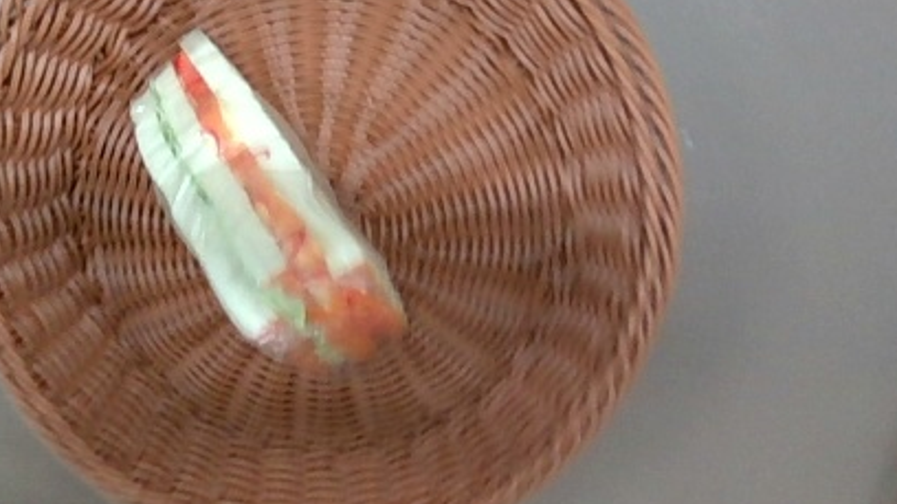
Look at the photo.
(1) Report the depth value at the reddish-brown wicker basket at (x=544, y=126). In inches, please.
Solution: 14.4in
(2) Tell me how far into the scene the sandwich at (x=269, y=216) sits, measured from the camera. In inches, please.
Solution: 11.6in
(3) What does the sandwich at (x=269, y=216) measure across (inches)?
Solution: 2.1in
